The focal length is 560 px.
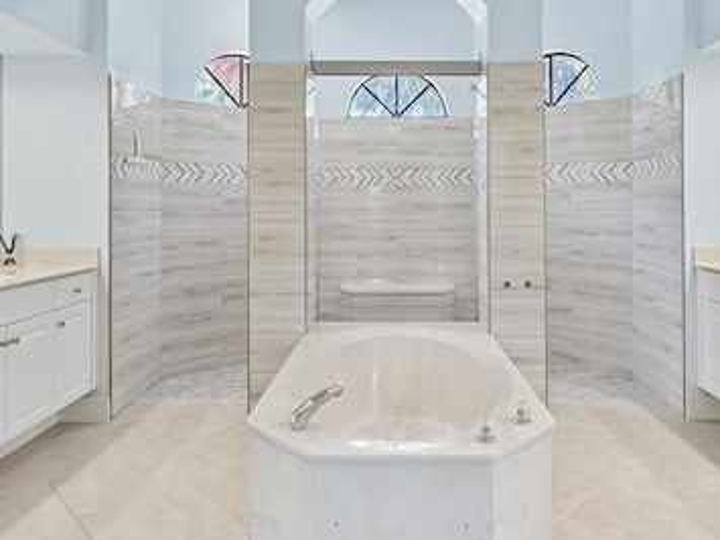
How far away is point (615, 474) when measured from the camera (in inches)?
101

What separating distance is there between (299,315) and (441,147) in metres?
1.97

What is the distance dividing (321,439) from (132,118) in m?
2.56

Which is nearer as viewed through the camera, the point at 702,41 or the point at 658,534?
the point at 658,534

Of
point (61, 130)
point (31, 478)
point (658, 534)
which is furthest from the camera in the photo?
point (61, 130)

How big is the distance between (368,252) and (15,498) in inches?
107

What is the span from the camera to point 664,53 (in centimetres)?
328

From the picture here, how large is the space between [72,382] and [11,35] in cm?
182

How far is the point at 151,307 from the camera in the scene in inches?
152

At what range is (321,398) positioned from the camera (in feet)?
6.82

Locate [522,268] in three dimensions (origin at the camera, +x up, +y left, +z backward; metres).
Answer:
(0.02, -0.92, -3.16)

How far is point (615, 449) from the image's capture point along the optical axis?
282 cm

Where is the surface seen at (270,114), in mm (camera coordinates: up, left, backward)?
(884, 497, -3120)

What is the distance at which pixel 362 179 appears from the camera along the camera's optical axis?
4.49m

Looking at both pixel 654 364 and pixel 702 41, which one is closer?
pixel 702 41

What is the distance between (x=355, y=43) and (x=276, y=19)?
5.82 ft

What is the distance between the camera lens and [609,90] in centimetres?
419

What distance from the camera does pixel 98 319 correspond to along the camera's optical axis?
131 inches

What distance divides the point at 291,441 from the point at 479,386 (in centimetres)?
116

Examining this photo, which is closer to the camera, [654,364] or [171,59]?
[654,364]

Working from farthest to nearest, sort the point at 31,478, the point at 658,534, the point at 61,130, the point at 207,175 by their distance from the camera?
the point at 207,175
the point at 61,130
the point at 31,478
the point at 658,534

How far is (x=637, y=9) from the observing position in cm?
361

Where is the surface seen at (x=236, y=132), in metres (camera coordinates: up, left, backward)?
(1.06, 0.93, -4.25)
